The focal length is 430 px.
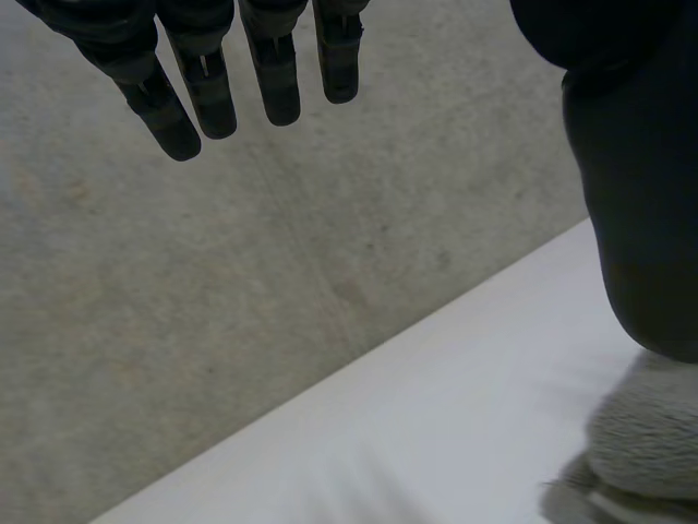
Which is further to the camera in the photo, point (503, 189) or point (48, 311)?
point (503, 189)

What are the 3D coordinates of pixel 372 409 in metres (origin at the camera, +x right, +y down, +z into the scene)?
(0.027, 0.175, 0.520)

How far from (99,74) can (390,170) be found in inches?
17.73

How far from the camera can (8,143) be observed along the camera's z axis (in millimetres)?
555

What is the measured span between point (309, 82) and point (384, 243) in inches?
11.32

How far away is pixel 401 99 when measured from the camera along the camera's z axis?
28.91 inches

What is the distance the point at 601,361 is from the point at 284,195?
0.48m

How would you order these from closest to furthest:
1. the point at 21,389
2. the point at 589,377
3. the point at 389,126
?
the point at 589,377
the point at 21,389
the point at 389,126

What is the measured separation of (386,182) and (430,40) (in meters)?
0.27

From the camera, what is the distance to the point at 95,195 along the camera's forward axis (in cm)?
58.6

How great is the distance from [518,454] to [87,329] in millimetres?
552

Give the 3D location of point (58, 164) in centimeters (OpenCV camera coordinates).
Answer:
(-39.4, -13.7, 57.3)

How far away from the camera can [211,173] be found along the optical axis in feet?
2.08

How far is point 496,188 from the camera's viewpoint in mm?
789

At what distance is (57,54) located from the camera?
0.57m

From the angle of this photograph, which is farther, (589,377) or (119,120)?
(119,120)

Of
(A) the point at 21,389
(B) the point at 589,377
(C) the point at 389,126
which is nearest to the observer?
(B) the point at 589,377

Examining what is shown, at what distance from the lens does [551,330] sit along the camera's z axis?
1.683 ft

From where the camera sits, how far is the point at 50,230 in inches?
22.39

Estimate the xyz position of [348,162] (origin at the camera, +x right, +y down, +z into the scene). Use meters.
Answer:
(-0.003, -0.170, 0.702)

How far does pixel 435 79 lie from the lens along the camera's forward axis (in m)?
0.76

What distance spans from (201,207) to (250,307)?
164 mm
